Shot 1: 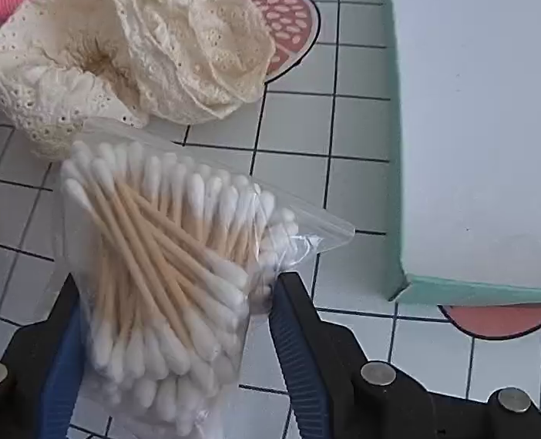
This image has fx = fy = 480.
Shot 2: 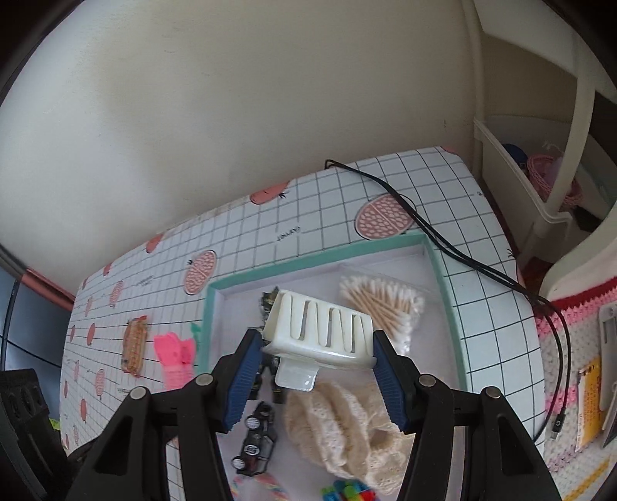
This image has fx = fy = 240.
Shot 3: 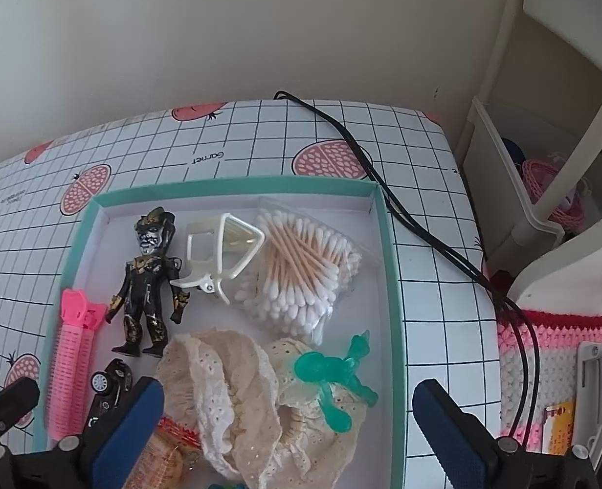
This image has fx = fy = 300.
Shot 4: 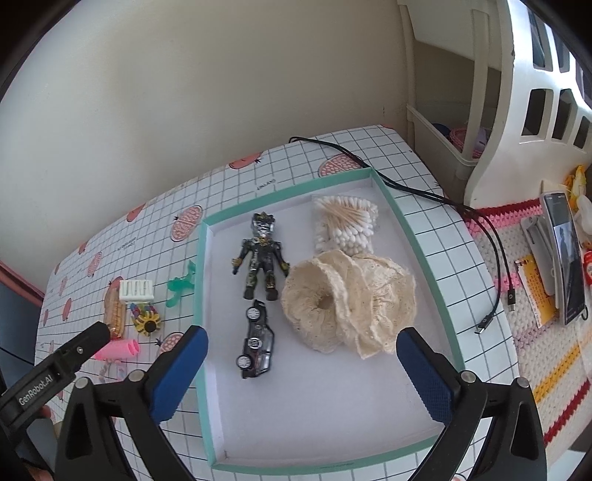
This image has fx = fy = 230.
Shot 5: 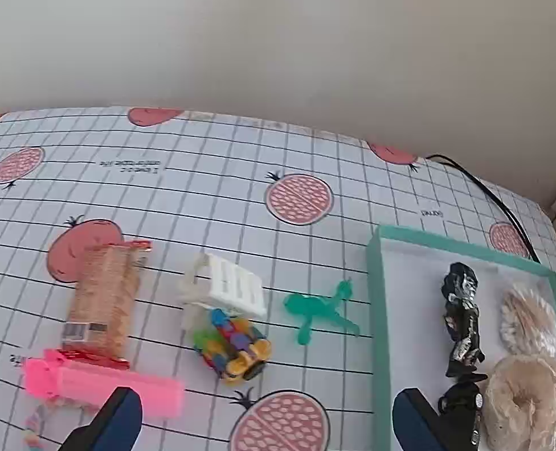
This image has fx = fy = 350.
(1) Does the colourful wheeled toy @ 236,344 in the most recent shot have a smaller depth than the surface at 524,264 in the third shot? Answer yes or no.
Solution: Yes.
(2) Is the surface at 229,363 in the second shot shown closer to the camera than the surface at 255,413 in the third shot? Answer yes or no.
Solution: Yes.
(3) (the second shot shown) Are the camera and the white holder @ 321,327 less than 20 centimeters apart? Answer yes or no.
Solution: Yes.
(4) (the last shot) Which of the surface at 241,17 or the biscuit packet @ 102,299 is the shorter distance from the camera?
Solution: The biscuit packet @ 102,299.
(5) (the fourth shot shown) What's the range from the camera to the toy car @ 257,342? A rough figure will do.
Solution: 18 centimeters.
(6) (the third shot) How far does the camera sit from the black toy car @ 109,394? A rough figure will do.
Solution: 13 centimeters.
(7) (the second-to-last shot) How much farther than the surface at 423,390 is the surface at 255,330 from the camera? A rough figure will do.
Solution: 12 centimeters.
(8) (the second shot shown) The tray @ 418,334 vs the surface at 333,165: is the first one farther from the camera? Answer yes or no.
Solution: No.
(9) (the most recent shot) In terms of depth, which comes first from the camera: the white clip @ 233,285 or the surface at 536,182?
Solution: The white clip @ 233,285.
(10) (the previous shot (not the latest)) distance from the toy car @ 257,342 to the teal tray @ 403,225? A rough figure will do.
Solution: 18 centimeters.
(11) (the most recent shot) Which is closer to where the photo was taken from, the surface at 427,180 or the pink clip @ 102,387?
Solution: The pink clip @ 102,387.
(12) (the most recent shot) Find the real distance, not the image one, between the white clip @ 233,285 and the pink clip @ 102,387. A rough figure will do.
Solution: 10 centimeters.
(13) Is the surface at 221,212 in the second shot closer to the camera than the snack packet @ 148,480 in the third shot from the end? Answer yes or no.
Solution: No.
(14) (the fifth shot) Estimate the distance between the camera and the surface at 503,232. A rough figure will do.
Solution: 36 centimeters.
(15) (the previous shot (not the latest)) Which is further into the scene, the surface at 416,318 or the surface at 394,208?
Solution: The surface at 394,208.
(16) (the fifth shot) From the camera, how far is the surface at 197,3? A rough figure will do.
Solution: 37 centimeters.
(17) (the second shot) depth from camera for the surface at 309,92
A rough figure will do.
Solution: 27 centimeters.
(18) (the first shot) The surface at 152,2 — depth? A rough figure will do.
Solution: 17 centimeters.
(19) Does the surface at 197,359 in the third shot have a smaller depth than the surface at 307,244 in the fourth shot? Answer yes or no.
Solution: Yes.
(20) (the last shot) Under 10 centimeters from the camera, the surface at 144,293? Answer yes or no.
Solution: No.
